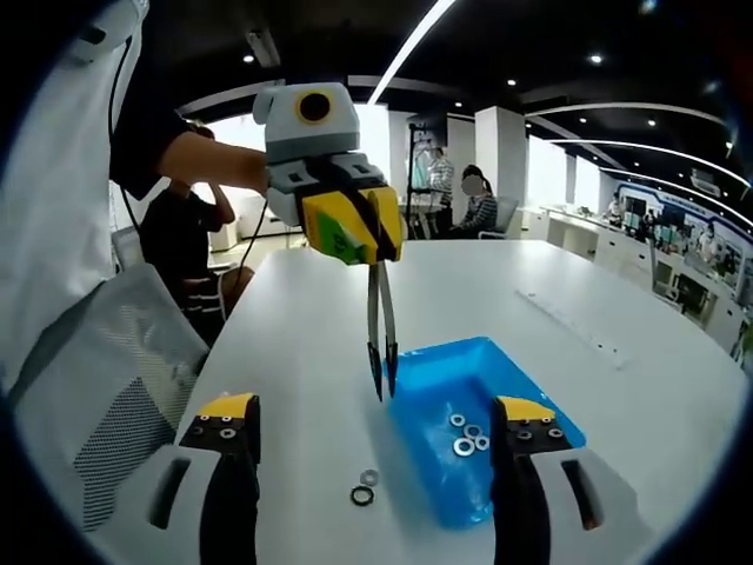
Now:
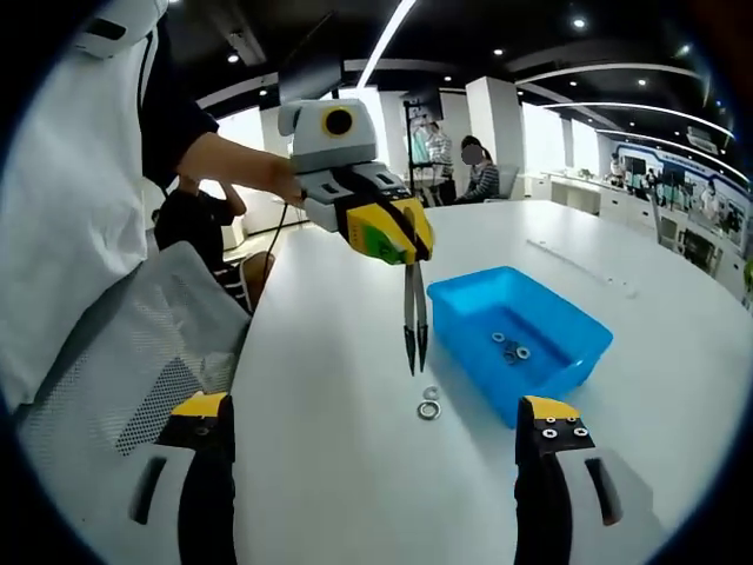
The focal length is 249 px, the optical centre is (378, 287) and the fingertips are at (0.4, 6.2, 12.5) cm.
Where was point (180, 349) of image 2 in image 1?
[137, 374]
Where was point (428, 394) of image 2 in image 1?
[365, 478]
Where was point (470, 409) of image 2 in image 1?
[408, 503]
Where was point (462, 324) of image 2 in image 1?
[421, 401]
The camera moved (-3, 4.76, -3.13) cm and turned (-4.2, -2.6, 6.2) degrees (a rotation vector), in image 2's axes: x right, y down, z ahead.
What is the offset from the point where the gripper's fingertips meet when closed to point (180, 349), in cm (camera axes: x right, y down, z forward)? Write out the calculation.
Match in image 1: (137, 374)
Lens distortion: too large to triangulate
Estimated depth: about 21.7 cm
Right of the camera: about -23.2 cm
Down from the camera: about 7.2 cm
Offset = (right, down, depth) - fingertips = (-23.2, 7.2, 21.7) - (0.4, 6.2, 12.5) = (-23.6, 1.0, 9.2) cm
Would the fingertips close on that exact spot? no
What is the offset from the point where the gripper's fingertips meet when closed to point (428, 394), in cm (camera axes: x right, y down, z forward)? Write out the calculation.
Match in image 1: (365, 478)
Lens distortion: too large to triangulate
Estimated depth: about 19.6 cm
Right of the camera: about 4.3 cm
Down from the camera: about 9.2 cm
Offset = (right, down, depth) - fingertips = (4.3, 9.2, 19.6) - (0.4, 6.2, 12.5) = (3.9, 3.0, 7.1) cm
Would the fingertips close on that exact spot? no
